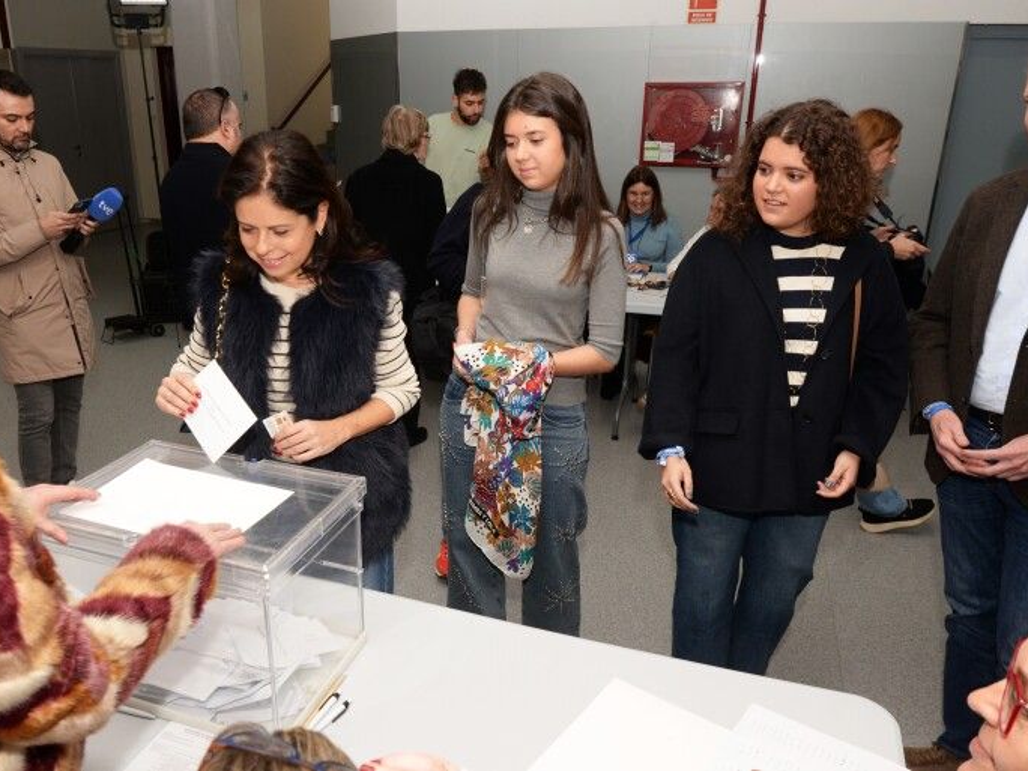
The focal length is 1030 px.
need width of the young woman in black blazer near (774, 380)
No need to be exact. 0.5m
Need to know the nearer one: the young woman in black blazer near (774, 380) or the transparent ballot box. The transparent ballot box
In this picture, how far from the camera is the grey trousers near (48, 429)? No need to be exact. 3.6m
